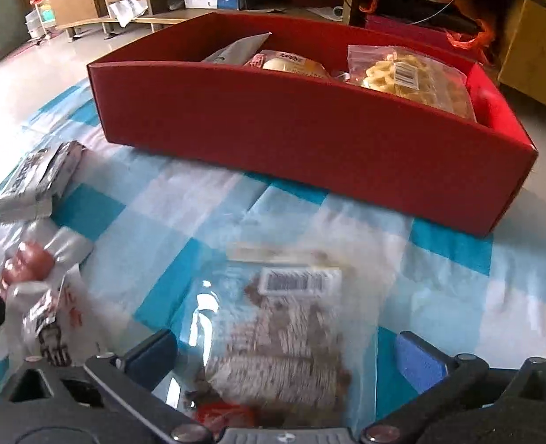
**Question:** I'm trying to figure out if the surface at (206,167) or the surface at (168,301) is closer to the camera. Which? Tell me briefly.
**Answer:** It looks like the surface at (168,301) is nearer.

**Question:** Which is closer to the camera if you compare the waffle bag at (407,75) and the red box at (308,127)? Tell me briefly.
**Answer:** The nearer one is the red box.

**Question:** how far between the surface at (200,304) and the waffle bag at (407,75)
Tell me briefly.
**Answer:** Around 19.4 cm, point to point.

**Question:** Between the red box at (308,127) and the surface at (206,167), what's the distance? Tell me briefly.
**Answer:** It's about 8.1 cm.

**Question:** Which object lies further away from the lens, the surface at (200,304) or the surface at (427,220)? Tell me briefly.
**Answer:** That's the surface at (427,220).

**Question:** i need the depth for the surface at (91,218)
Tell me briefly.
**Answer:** It's about 19.6 cm away.

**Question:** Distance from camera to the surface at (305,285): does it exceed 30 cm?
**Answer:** nope

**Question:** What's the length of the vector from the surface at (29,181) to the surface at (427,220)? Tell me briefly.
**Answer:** I'd say 27.5 cm.

